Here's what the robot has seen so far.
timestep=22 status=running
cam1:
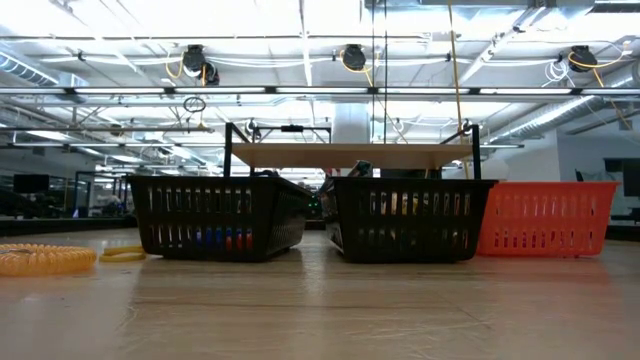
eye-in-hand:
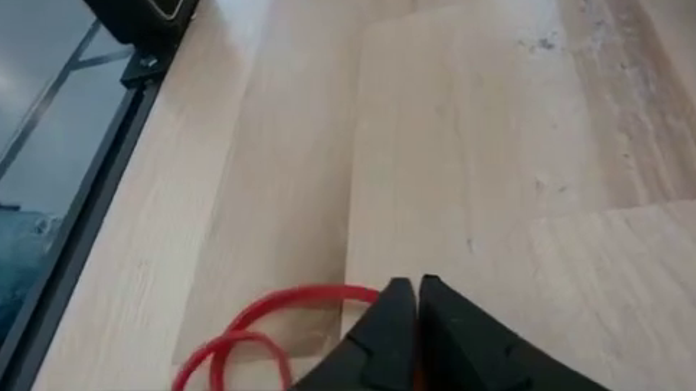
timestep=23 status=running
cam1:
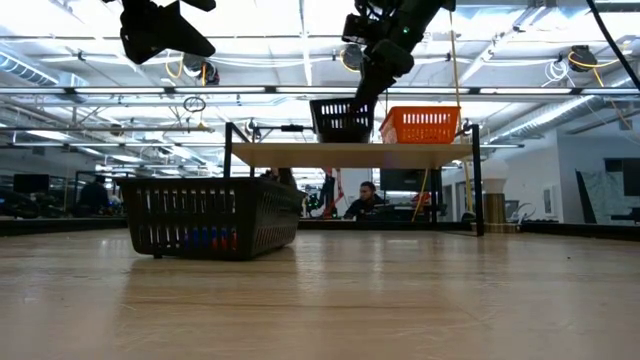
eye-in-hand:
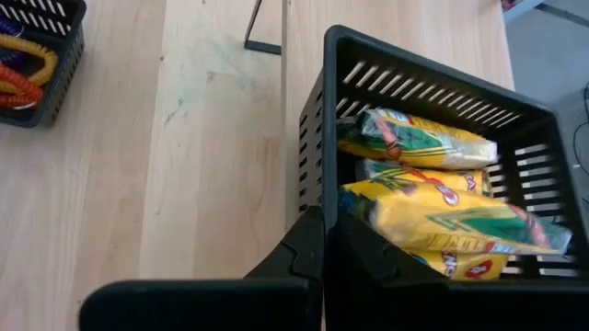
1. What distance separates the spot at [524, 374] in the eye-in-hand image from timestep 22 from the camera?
Roughly 61 mm
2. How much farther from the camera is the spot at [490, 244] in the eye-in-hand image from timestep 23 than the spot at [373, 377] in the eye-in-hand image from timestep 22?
75 mm
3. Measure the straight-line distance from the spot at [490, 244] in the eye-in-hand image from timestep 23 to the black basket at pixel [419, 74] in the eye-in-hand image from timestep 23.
Roughly 85 mm
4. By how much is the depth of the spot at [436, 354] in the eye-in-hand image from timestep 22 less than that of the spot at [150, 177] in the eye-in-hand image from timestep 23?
190 mm
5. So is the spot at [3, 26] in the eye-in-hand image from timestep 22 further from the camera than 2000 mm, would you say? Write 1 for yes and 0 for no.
0
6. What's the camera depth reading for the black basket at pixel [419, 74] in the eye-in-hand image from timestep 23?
Roughly 142 mm
